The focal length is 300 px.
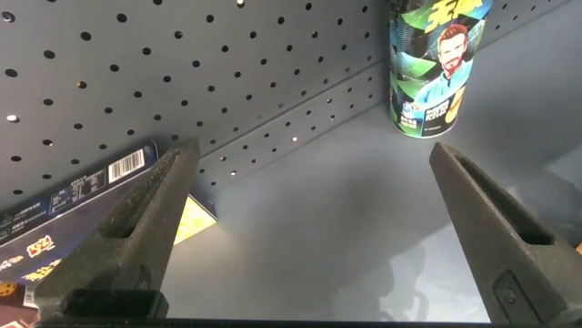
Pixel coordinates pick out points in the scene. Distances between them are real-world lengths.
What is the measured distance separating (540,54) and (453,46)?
0.651 feet

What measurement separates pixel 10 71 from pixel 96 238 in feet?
0.595

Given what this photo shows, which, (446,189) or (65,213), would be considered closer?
(446,189)

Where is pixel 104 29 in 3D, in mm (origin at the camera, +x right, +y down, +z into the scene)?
(-120, -88, 188)

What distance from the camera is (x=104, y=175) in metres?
0.238

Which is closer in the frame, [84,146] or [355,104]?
[84,146]

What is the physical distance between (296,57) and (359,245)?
0.174m

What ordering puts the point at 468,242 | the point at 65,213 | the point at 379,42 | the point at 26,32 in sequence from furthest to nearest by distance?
the point at 379,42 → the point at 65,213 → the point at 26,32 → the point at 468,242

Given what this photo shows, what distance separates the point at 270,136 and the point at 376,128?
4.65 inches

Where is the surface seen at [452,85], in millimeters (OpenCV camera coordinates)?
(138, -71, 255)

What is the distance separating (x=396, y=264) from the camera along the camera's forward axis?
24.6cm

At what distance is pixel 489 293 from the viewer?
8.7cm

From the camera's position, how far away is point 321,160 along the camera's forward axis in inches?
12.66

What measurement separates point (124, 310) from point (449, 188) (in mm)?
109

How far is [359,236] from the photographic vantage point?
266 mm

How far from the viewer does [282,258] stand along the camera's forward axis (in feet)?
0.887

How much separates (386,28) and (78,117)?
271 millimetres

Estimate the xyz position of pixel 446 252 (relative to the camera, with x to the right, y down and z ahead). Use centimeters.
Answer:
(12.7, 7.0, 24.3)

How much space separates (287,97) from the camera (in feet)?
0.942

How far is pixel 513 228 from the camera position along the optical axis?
3.26 inches

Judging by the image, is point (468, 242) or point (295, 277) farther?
point (295, 277)

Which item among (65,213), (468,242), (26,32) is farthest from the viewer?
(65,213)

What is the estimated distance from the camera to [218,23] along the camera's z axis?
21.6 cm
